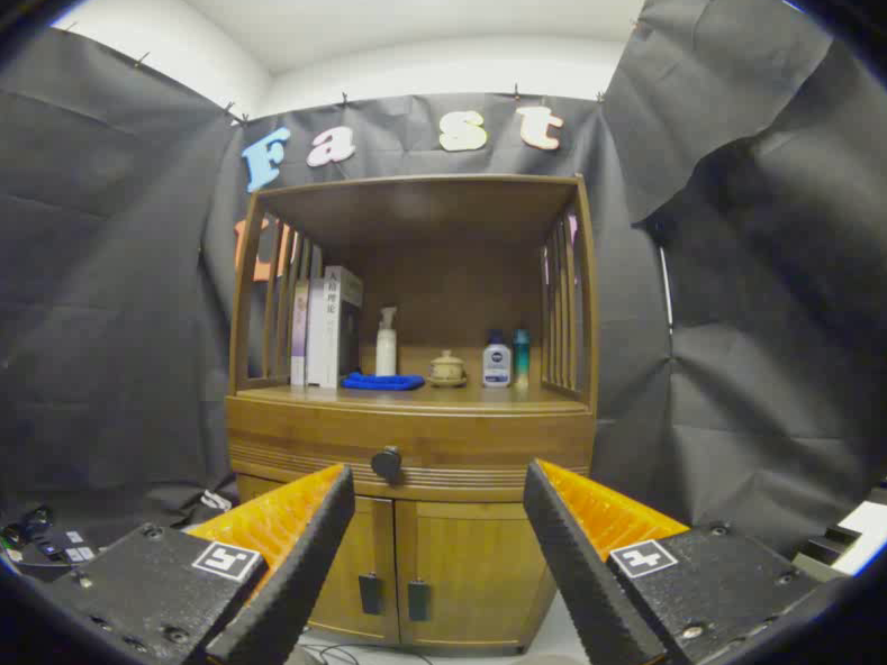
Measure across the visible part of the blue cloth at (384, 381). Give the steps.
Actual size ≈ 15.7 cm
Opposite edges: (343, 380), (423, 382)
Size in pixels = sqrt((423 - 343)^2 + (382 - 380)^2) = 80 px
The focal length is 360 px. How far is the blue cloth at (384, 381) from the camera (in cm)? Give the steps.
Depth = focal length * actual size / size in pixels = 360 * 15.7 / 80 = 70.7 cm
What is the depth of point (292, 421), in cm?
47.4
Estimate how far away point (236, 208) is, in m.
1.285
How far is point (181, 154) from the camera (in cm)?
103.7
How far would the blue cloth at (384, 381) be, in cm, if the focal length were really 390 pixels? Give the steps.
Depth = focal length * actual size / size in pixels = 390 * 15.7 / 80 = 76.5 cm
